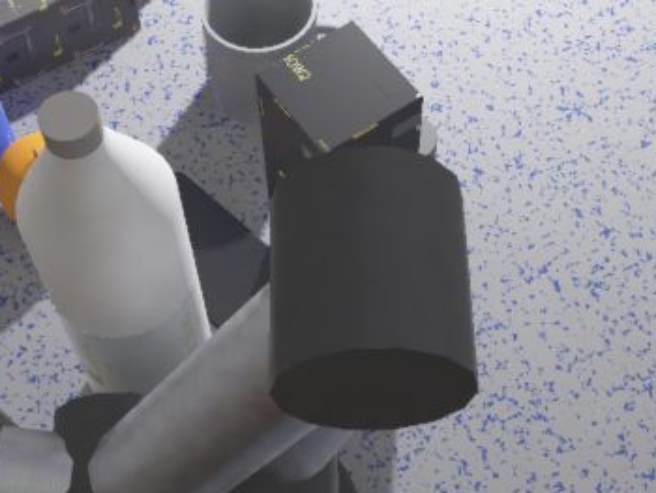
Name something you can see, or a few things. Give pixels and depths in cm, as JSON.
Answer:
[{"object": "bottle", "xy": [111, 248], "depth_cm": 63.8}, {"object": "mug", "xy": [255, 21], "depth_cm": 99.0}]

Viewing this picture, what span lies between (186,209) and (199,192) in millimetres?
17

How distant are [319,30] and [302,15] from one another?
0.159ft

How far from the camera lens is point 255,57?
2.946ft

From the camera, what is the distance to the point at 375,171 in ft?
1.66

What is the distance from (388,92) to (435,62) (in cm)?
27.2

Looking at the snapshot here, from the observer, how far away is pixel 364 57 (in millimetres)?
754

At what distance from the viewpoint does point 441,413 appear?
52.3 cm

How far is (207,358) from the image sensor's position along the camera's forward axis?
1.866 feet

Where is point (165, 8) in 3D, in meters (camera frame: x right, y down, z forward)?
(-0.136, -0.199, 1.035)

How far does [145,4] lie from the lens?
1038 millimetres

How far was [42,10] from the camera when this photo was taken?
3.103 ft

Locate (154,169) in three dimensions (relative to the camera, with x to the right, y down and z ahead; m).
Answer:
(-0.092, -0.041, 0.654)

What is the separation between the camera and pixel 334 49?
2.486 feet
